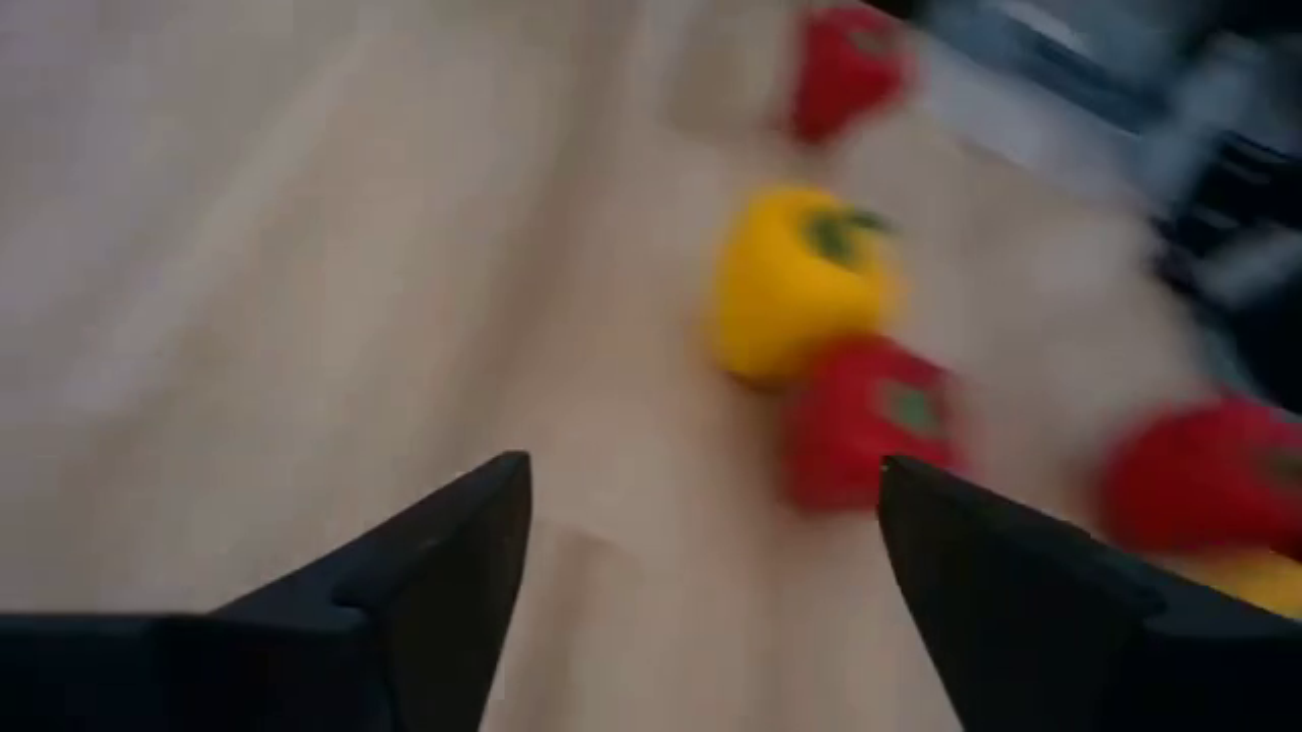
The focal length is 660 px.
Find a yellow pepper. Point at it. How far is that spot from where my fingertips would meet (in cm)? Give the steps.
Where the fingertips would meet: pixel (716, 487), depth ≈ 11.0 cm
Yellow pepper: pixel (806, 283), depth ≈ 24.9 cm
Forward = object depth - fingertip depth = 24.9 - 11.0 = 13.9 cm
Right of the fingertips ≈ 4.7 cm
Down from the fingertips ≈ -5.3 cm
Total distance = √(forward² + right² + down²) = √(13.9² + 4.7² + (-5.3)²) = 15.6 cm
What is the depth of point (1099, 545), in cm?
7.4
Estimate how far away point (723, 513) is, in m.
0.271
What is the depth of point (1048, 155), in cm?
54.2
